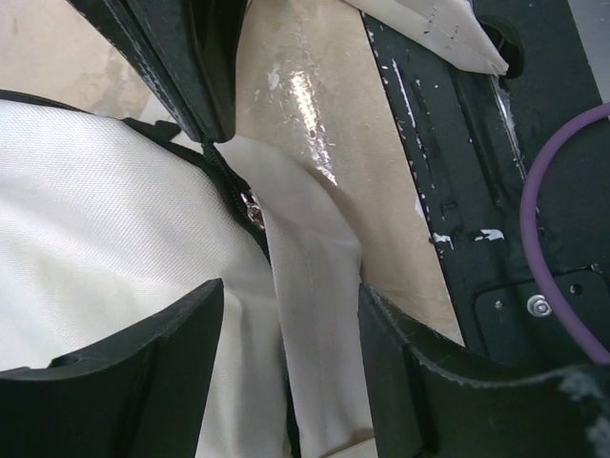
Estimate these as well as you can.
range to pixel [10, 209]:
6 inches
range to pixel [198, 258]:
5 inches
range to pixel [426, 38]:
9 inches
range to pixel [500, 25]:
9 inches
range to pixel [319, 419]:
6 inches
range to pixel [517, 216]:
9 inches
